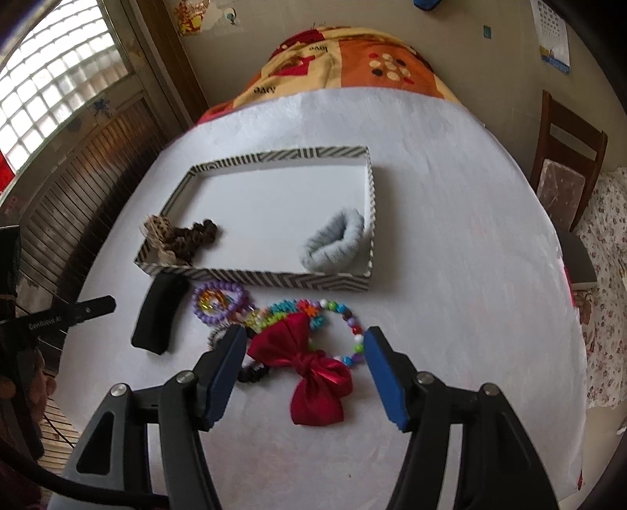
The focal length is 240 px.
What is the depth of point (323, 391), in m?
0.186
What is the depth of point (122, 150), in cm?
49.2
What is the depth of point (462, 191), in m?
0.291
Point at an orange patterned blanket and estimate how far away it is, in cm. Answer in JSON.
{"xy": [345, 67], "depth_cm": 42.4}
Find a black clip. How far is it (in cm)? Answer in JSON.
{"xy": [157, 318], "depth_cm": 25.2}
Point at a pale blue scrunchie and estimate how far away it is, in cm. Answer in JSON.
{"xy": [333, 241], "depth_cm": 24.5}
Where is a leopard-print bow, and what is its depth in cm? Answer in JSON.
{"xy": [159, 232], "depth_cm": 30.4}
